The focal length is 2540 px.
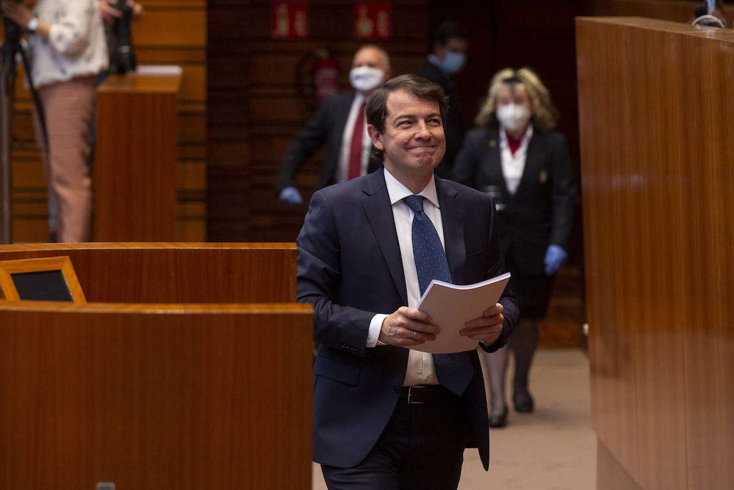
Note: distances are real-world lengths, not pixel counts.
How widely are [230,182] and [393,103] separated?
13697 mm

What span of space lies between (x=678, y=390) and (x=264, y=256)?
1425 mm

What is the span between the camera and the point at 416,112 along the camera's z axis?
5.59 meters

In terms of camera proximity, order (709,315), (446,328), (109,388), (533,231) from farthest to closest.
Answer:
(533,231) → (709,315) → (446,328) → (109,388)

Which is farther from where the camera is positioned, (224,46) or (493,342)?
(224,46)

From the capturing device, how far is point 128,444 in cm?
418

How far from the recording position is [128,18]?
13806 millimetres

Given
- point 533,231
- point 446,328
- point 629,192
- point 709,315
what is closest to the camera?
point 446,328

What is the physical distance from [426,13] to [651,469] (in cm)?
1196

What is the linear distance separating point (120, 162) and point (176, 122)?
0.47 m

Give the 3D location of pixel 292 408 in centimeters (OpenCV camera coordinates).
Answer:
(-12, 27, 422)

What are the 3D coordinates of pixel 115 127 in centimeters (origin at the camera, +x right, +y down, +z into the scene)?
(-121, -57, 1225)

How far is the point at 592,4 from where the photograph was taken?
18737 millimetres

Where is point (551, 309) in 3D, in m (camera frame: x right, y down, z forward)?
(1.26, 0.44, 17.37)

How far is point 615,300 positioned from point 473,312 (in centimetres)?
312

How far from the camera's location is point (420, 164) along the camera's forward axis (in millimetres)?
5578

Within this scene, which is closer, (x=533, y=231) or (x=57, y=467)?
(x=57, y=467)

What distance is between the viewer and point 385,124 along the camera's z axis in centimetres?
569

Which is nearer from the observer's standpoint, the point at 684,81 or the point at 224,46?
the point at 684,81

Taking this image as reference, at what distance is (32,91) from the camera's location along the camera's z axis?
12.2 meters

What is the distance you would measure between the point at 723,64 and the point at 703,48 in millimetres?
314

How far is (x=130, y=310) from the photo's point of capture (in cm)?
412

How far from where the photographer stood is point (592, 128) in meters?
8.67
